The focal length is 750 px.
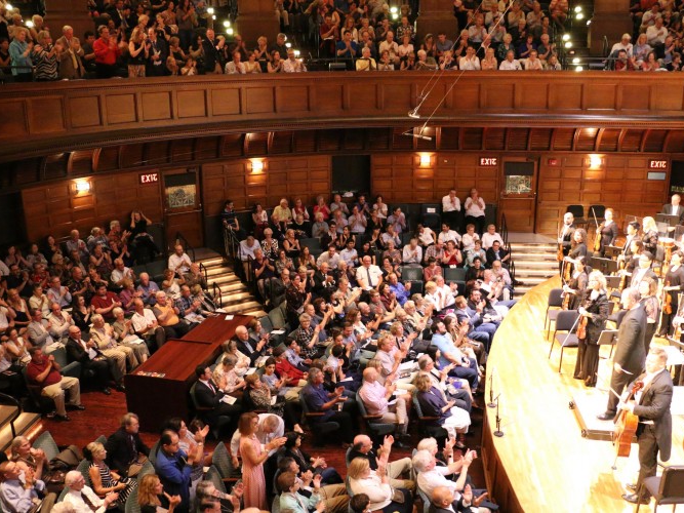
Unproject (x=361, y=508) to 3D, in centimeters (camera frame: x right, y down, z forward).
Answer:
(16, 205, 612)

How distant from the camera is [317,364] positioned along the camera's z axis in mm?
9219

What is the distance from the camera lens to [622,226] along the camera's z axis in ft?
54.5

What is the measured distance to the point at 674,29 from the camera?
637 inches

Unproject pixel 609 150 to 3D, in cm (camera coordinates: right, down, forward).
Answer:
(591, -235, 1664)

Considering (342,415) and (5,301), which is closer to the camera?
(342,415)

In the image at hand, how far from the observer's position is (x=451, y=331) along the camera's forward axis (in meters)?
10.5

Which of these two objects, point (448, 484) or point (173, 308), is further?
point (173, 308)

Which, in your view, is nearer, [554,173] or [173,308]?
[173,308]

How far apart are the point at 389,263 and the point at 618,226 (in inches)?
255

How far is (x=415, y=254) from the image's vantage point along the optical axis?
14.3 m

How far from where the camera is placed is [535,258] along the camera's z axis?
15.8 metres

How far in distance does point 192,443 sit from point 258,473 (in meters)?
0.87

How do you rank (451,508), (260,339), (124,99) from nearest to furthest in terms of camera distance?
(451,508), (260,339), (124,99)

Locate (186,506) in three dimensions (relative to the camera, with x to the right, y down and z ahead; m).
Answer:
(-1.47, 2.35, 7.09)

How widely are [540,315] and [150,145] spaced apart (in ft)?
25.6

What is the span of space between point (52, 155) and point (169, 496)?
733cm

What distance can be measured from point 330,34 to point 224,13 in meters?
2.60

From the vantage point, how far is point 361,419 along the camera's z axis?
897 centimetres

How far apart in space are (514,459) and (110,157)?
30.7 feet

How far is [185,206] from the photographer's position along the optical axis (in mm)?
15096

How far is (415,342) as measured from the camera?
10765 mm

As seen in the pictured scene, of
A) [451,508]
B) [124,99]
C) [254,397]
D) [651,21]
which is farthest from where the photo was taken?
[651,21]
